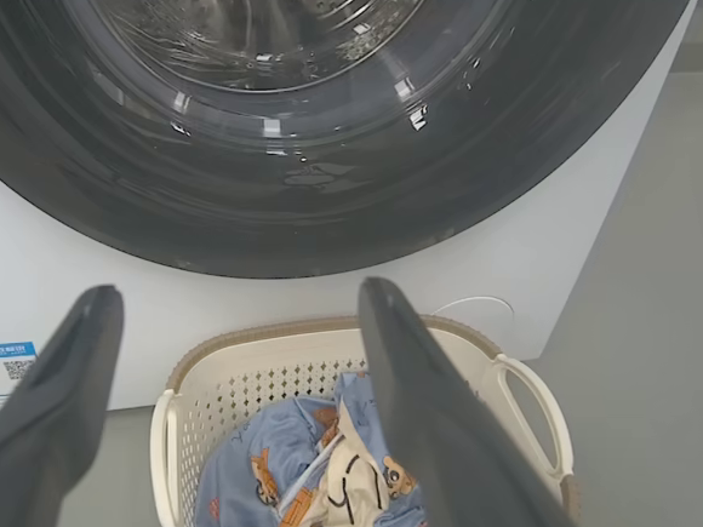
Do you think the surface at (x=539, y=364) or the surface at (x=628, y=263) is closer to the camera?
The surface at (x=539, y=364) is closer to the camera.
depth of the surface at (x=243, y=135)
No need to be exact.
It's roughly 42 cm from the lens.
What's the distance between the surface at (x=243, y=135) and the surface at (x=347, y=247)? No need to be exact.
Around 11 cm.
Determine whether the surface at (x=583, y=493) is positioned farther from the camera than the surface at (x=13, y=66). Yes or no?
yes
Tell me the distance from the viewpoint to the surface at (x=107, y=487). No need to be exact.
Estimated at 54 cm.
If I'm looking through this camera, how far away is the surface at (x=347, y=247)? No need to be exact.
Roughly 45 cm from the viewpoint.
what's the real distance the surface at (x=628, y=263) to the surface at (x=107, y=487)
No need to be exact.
They're about 70 cm apart.
